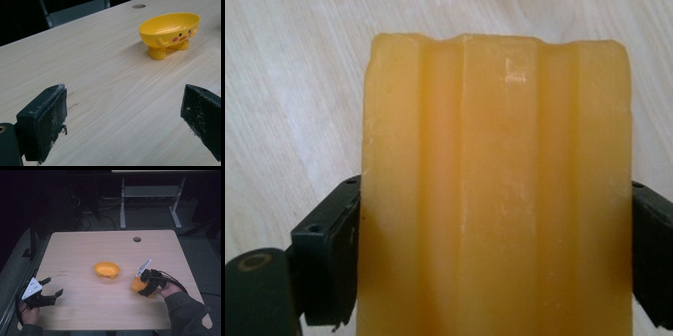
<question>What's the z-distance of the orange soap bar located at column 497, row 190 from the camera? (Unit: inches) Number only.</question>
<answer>2.8</answer>
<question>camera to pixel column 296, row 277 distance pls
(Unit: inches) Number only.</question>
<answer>2.5</answer>
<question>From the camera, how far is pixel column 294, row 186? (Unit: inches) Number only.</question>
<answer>5.6</answer>
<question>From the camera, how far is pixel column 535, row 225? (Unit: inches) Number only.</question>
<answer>2.8</answer>
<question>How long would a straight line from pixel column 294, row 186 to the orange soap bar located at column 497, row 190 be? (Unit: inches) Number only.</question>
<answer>4.2</answer>
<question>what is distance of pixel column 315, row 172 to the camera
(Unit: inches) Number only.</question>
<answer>5.6</answer>
